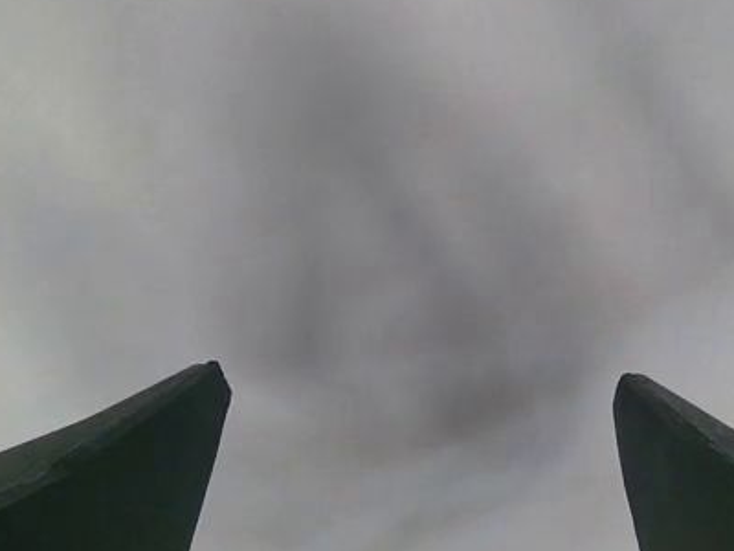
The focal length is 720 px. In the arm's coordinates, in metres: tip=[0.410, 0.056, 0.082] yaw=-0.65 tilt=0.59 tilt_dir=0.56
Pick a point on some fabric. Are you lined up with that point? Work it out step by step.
Fabric: pixel (448, 76)
Where the gripper would land: (377, 292)
Offset right in the picture ≈ 0.020 m
Offset up in the picture ≈ 0.059 m
Picture right, in the arm's axes = (cos(yaw), sin(yaw)) = (cos(-0.65), sin(-0.65)) = (0.796, -0.605)
Picture up, in the arm's axes = (-sin(yaw), cos(yaw)) = (0.605, 0.796)
Move = offset right · picture right + offset up · picture up = 0.020 · (0.796, -0.605) + 0.059 · (0.605, 0.796) = (0.052, 0.035) m
New position = tip + move = (0.410, 0.056) + (0.052, 0.035) = (0.462, 0.091) m
Length of the move = √(0.052² + 0.035²) = 0.063 m
Lined up (within 0.02 m)? 0.063 ≥ 0.02, so no
